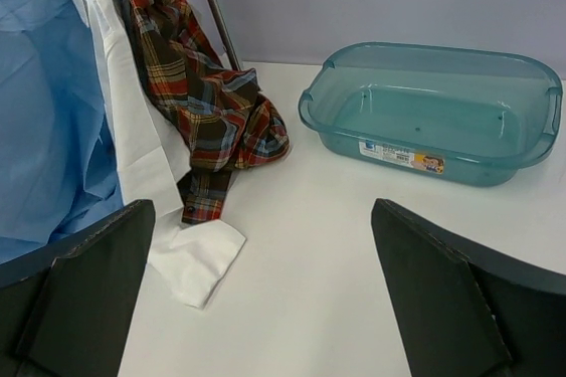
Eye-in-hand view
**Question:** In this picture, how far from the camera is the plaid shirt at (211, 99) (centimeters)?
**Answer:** about 57.9 cm

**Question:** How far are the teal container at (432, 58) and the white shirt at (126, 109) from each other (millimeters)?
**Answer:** about 530 mm

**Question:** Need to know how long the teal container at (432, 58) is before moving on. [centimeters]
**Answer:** about 37.0 cm

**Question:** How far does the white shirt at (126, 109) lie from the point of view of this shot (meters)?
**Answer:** about 0.501 m

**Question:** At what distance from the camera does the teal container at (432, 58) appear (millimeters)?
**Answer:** about 702 mm

